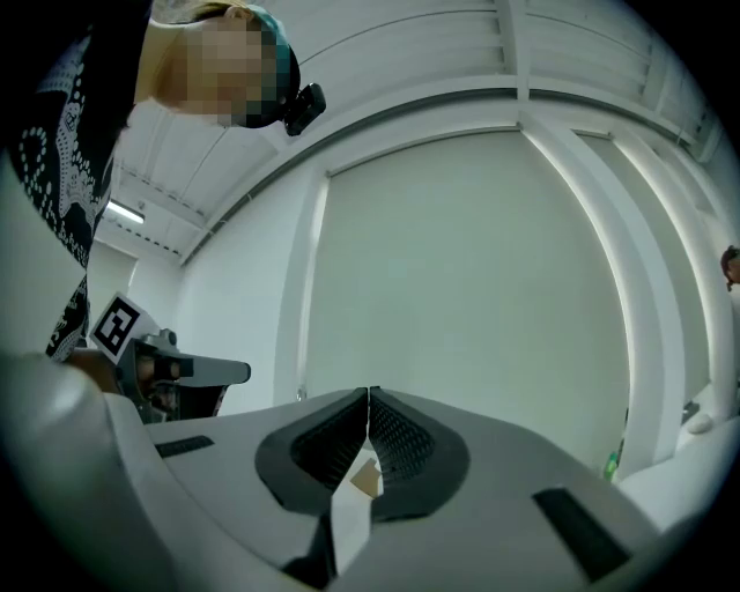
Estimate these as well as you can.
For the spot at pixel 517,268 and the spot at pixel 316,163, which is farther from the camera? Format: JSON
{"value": "spot at pixel 316,163"}
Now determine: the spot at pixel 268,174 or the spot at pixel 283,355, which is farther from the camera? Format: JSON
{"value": "spot at pixel 268,174"}
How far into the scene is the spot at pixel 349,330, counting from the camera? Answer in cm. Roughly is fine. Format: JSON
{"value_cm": 83}
